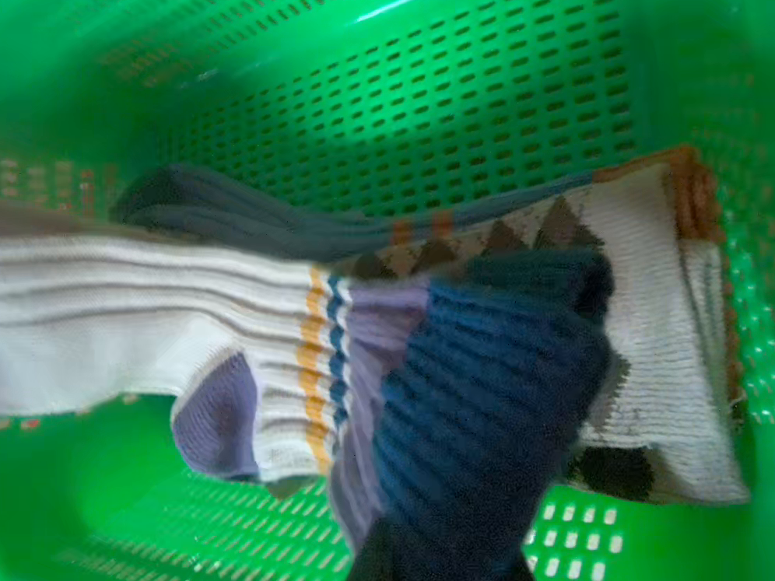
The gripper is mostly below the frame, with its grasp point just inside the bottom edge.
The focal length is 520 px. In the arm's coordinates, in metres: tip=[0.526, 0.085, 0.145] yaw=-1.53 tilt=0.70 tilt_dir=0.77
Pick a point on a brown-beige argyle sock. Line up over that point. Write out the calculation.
Brown-beige argyle sock: at (646, 267)
Going straight down, the gripper lands at: (596, 400)
Gap right in the image ≈ 0.025 m
Gap up in the image ≈ 0.048 m
Image right, in the arm's axes = (cos(yaw), sin(yaw)) = (cos(-1.53), sin(-1.53)) = (0.041, -0.999)
Image up, in the arm's axes = (-sin(yaw), cos(yaw)) = (0.999, 0.041)
Move = gap right * image right + gap up * image up = 0.025 * (0.041, -0.999) + 0.048 * (0.999, 0.041) = (0.049, -0.023) m
New position = tip + move = (0.526, 0.085) + (0.049, -0.023) = (0.575, 0.062) m
Length of the move = sqrt(0.049^2 + (-0.023)^2) = 0.054 m
Already lined up (within 0.02 m)? 0.054 >= 0.02, so no
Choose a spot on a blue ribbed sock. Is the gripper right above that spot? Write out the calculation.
Blue ribbed sock: at (233, 218)
Going straight down, the gripper lands at: (596, 400)
Gap right in the image ≈ -0.179 m
Gap up in the image ≈ 0.069 m
Image right, in the arm's axes = (cos(yaw), sin(yaw)) = (cos(-1.53), sin(-1.53)) = (0.041, -0.999)
Image up, in the arm's axes = (-sin(yaw), cos(yaw)) = (0.999, 0.041)
Move = gap right * image right + gap up * image up = -0.179 * (0.041, -0.999) + 0.069 * (0.999, 0.041) = (0.062, 0.182) m
New position = tip + move = (0.526, 0.085) + (0.062, 0.182) = (0.588, 0.267) m
Length of the move = sqrt(0.062^2 + 0.182^2) = 0.192 m
Lined up (within 0.02 m)? 0.192 >= 0.02, so no
